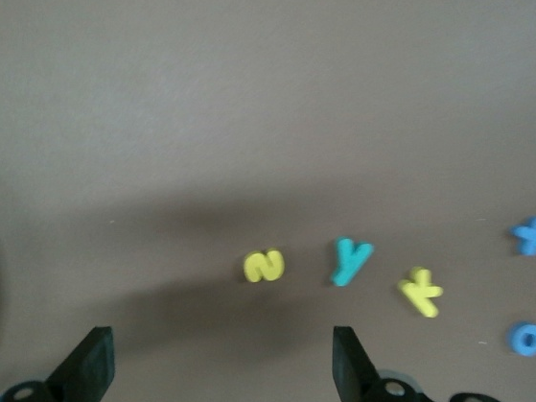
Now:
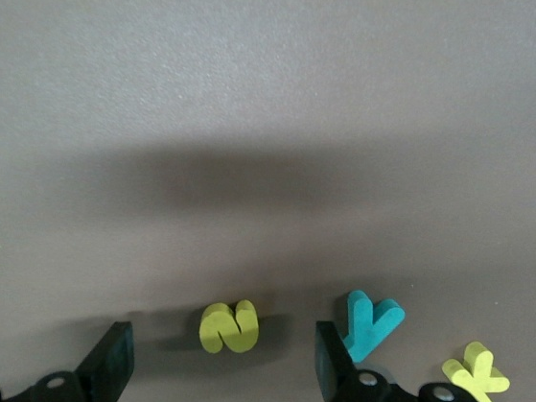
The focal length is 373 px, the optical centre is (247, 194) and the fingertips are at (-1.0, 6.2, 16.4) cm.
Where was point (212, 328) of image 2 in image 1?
[252, 265]
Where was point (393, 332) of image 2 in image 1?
[366, 259]
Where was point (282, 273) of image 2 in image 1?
[294, 227]
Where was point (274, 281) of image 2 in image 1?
[290, 233]
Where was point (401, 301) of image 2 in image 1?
[370, 241]
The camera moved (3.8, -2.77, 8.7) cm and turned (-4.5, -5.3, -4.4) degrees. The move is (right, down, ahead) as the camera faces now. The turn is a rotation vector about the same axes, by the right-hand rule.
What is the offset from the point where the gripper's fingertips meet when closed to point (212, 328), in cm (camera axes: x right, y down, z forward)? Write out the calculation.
In image 1: (252, 265)
Lens distortion: small
Without the rotation = (252, 265) rotated by (4.5, 5.3, 4.4) degrees = (282, 237)
Disparity in y = 237 - 328 = -91 px
Pixels from centre = 237 - 194 = 43 px
Depth = (focal length * move down - pixels from centre * move ahead) / disparity = (373 * (-2.77) - 43 * 8.7) / (-91) = (-1033.21 - 374.1) / (-91) = -1407.31 / (-91) = 15.5 cm
Right of the camera = (x - centre x) * depth / focal length = (212 - 247) * 15.5 / 373 = -1.5 cm
Down from the camera = (y - centre y) * depth / focal length = (328 - 194) * 15.5 / 373 = 5.6 cm
Offset = (right, down, depth) - fingertips = (-1.5, 5.6, 15.5) - (-1.0, 6.2, 16.4) = (-0.5, -0.6, -0.9) cm
Between the fingers? yes
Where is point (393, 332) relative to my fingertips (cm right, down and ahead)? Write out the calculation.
In image 1: (366, 259)
Lens distortion: small
Without the rotation = (366, 259) rotated by (4.5, 5.3, 4.4) degrees = (399, 241)
Disparity in y = 241 - 332 = -91 px
Pixels from centre = 241 - 194 = 47 px
Depth = (focal length * move down - pixels from centre * move ahead) / disparity = (373 * (-2.77) - 47 * 8.7) / (-91) = (-1033.21 - 408.9) / (-91) = -1442.11 / (-91) = 15.8 cm
Right of the camera = (x - centre x) * depth / focal length = (393 - 247) * 15.8 / 373 = 6.2 cm
Down from the camera = (y - centre y) * depth / focal length = (332 - 194) * 15.8 / 373 = 5.8 cm
Offset = (right, down, depth) - fingertips = (6.2, 5.8, 15.8) - (-1.0, 6.2, 16.4) = (7.2, -0.4, -0.6) cm
Between the fingers? no
